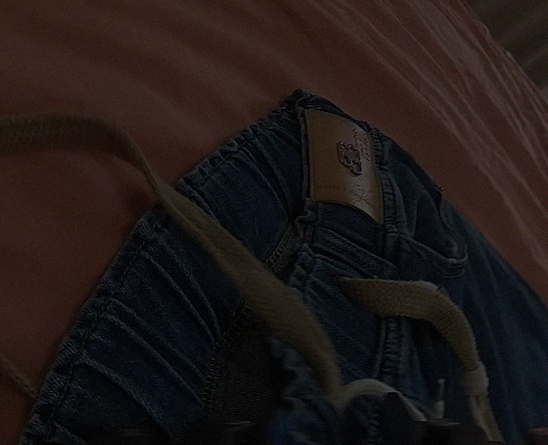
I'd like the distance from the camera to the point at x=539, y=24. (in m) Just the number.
1.43

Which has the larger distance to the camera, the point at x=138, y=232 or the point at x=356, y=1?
point at x=356, y=1

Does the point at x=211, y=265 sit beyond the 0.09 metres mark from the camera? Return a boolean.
True

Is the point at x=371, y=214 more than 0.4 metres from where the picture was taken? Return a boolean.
False

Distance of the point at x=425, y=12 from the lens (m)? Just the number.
0.63

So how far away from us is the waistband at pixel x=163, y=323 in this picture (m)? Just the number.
0.15

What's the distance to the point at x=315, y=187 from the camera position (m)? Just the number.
0.25

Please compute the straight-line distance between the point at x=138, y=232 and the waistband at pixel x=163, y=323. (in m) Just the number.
0.03

